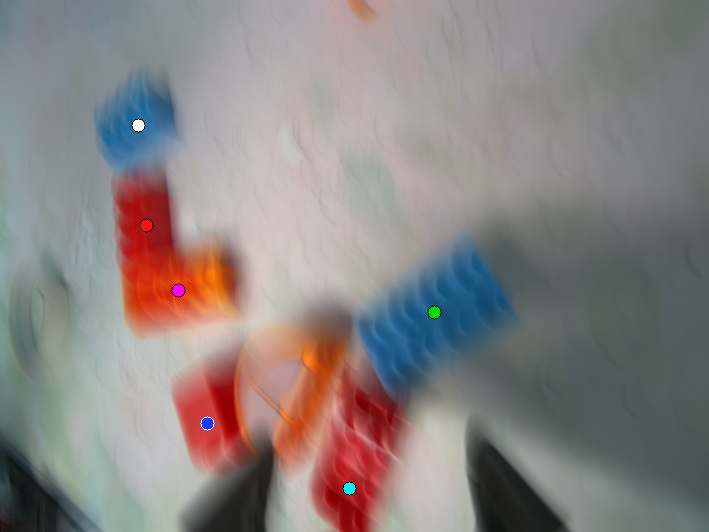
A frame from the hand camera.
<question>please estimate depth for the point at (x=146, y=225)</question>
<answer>Roughly 0.217 m</answer>
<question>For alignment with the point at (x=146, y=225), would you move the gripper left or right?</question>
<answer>Left</answer>
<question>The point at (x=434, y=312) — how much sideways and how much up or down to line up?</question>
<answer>Right by 0.029 m; up by 0.019 m</answer>
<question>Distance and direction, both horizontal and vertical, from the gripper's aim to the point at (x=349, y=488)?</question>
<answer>Left by 0.008 m; down by 0.060 m</answer>
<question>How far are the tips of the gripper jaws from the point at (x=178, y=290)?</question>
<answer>Roughly 0.164 m</answer>
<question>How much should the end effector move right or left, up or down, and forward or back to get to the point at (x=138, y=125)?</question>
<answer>Left by 0.174 m; up by 0.082 m; forward by 0.185 m</answer>
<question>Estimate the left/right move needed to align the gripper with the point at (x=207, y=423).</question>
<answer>Left by 0.089 m</answer>
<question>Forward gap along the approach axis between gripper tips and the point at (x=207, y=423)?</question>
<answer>Roughly 0.051 m</answer>
